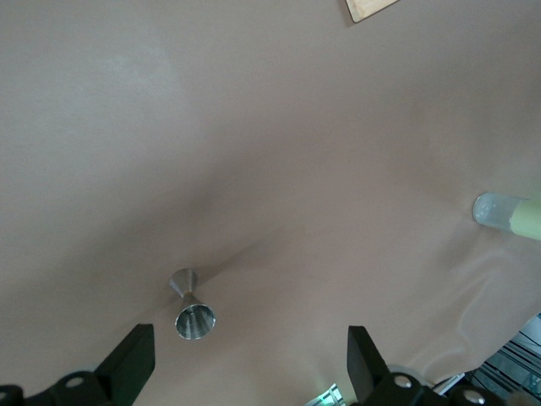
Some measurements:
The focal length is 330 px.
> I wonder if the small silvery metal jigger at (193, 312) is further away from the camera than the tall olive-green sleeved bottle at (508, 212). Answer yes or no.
no
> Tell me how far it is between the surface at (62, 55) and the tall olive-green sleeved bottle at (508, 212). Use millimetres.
roughly 775 mm
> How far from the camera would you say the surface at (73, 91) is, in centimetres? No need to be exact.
roughly 39 cm
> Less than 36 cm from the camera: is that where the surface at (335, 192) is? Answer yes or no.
no
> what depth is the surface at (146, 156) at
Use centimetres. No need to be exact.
roughly 43 cm
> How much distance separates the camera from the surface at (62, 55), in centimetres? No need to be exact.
roughly 37 cm
